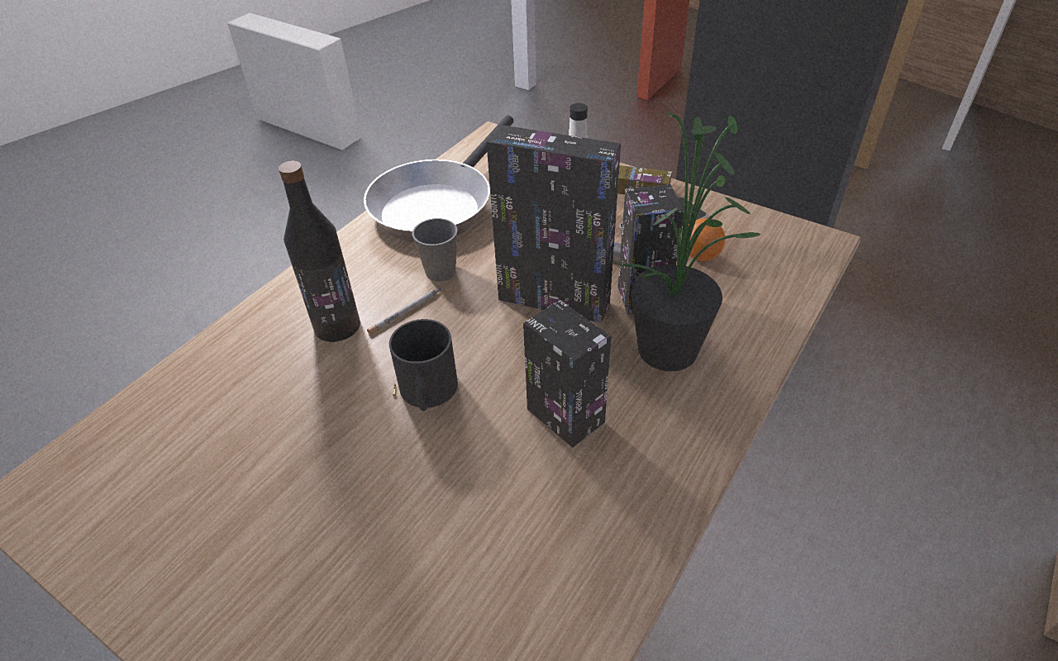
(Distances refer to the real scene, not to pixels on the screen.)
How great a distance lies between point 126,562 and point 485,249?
74.0 centimetres

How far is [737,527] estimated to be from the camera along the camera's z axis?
1.88 meters

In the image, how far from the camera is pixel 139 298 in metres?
2.60

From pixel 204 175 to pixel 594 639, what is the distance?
297.0 centimetres

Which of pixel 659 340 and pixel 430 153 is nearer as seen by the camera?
pixel 659 340

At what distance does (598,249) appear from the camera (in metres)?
1.08

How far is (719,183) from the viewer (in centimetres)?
92.1

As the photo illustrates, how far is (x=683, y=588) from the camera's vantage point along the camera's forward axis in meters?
1.77

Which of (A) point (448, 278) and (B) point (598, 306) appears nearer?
(B) point (598, 306)

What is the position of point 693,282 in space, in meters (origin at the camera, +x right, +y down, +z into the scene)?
(0.243, -0.070, 1.066)

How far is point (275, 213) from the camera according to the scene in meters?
2.95

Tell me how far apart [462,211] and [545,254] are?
0.34 m

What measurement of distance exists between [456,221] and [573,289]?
34.6cm

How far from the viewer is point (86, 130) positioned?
3483 millimetres

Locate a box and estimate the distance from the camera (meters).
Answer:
[554, 218], 1.066 meters

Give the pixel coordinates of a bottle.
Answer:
(317, 261)

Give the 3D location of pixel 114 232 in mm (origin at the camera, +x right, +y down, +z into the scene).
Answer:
(-1653, -391, 2886)

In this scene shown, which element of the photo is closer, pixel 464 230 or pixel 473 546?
pixel 473 546

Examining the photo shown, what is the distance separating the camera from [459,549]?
90.0cm
